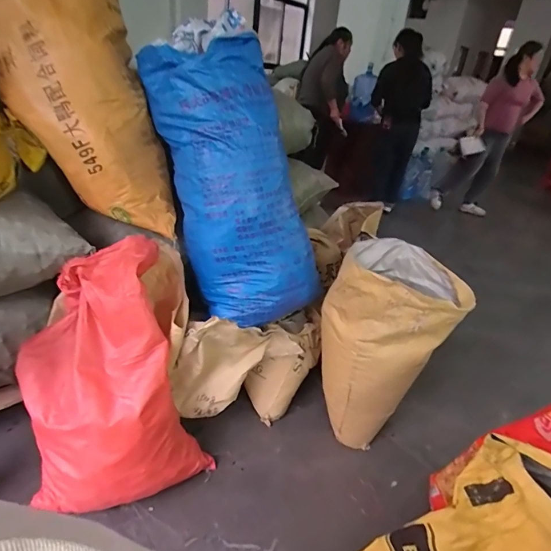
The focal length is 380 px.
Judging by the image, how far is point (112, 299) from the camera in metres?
0.99

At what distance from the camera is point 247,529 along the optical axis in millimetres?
1045

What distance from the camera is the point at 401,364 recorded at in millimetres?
1170

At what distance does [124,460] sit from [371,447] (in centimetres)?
81.0

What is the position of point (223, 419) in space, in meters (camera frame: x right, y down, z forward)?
(-0.191, 0.532, 1.397)

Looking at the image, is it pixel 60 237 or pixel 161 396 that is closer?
pixel 161 396

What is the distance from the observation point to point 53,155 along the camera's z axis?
1.10m

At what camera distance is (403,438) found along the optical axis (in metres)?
1.32

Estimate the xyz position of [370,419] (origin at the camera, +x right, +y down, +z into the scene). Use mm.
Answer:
(321, 488, 1274)

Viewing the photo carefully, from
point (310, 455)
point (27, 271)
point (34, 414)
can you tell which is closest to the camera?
point (34, 414)

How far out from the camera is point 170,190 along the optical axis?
1237 millimetres

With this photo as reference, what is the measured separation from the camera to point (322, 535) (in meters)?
1.08

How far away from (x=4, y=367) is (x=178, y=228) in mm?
668

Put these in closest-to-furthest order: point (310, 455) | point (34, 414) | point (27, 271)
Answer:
point (34, 414) < point (27, 271) < point (310, 455)

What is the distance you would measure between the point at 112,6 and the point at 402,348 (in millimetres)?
1407

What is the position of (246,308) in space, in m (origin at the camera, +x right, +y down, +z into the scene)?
(-0.090, 0.103, 1.179)

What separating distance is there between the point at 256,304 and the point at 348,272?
0.30 meters

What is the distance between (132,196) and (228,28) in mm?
550

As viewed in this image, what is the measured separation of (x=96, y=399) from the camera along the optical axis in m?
0.96

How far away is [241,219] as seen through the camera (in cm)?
108.0

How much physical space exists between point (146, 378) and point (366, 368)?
25.81 inches

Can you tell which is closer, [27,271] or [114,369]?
[114,369]

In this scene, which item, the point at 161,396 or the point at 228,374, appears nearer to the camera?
the point at 161,396
